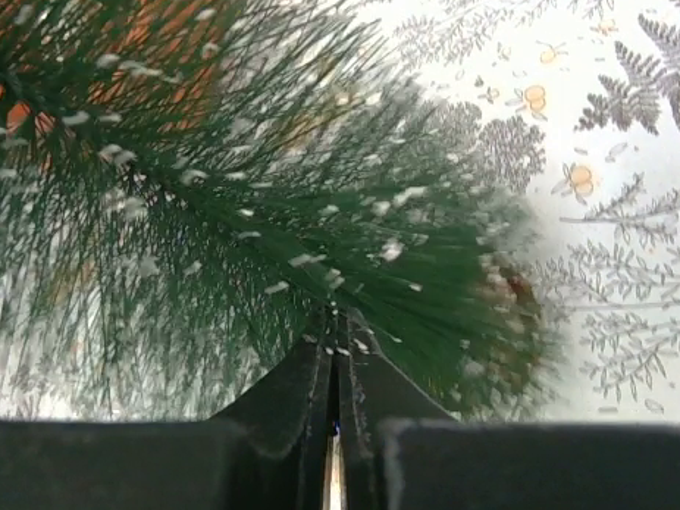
(1) farther from camera: the spot at (392, 403) or the spot at (579, 321)?
Solution: the spot at (579, 321)
(2) Which has the larger depth value, the spot at (473, 6) or the spot at (646, 68)?
Solution: the spot at (473, 6)
(3) Say whether the spot at (651, 293) is located less than 20 cm from the camera that shot this.
Solution: no
(4) What's the range from the camera to the spot at (491, 2), in cm?
Solution: 36.2 cm
(5) how far the spot at (651, 293) from the spot at (473, 6)
Use cm.
Solution: 21.5 cm
(6) Depth reading at the spot at (623, 353), in cm?
Solution: 26.1 cm
